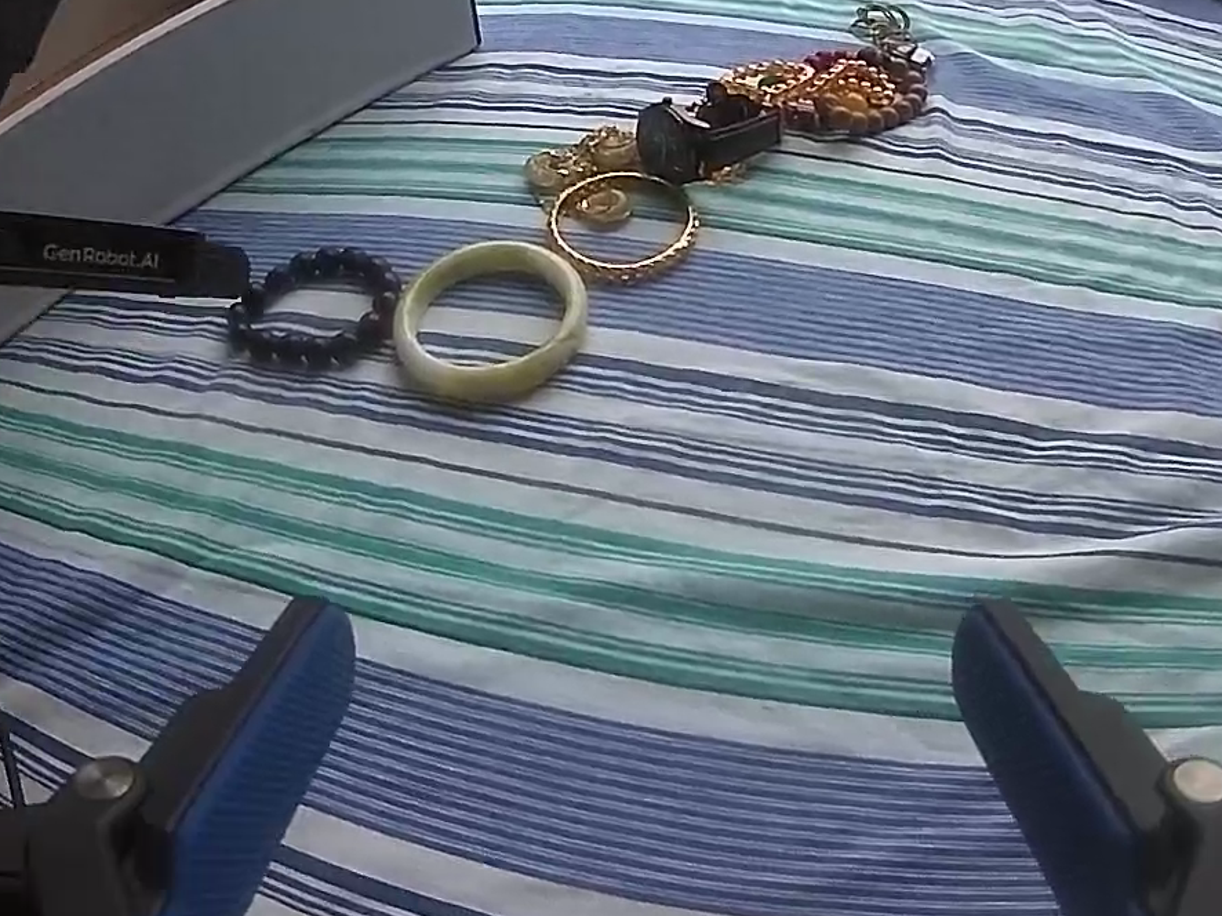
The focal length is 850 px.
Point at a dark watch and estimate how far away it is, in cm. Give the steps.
Position in the image: (679, 148)
Opposite edges: (637, 138), (762, 151)
Apparent size = √((762 - 637)² + (151 - 138)²) = 126 px
Actual size ≈ 5.8 cm
Depth = focal length × actual size / apparent size = 850 × 5.8 / 126 = 39.1 cm
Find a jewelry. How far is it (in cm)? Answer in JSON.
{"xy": [442, 378], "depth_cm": 31.0}
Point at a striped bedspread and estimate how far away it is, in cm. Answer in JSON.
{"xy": [1193, 341], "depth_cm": 31.9}
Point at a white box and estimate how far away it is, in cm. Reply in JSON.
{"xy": [250, 6], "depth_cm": 36.0}
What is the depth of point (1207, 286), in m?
0.342
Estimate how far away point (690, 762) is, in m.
0.226
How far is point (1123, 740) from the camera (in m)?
0.076
